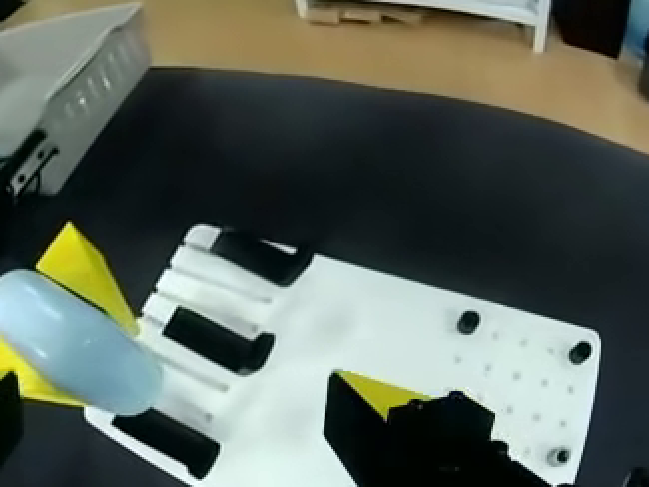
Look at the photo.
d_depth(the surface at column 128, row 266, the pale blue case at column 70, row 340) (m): 0.197
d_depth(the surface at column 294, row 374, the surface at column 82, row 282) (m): 0.110
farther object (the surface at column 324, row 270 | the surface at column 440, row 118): surface at column 440, row 118
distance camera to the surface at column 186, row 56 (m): 1.755
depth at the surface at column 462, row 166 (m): 0.310
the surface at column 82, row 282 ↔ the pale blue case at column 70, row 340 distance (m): 0.041
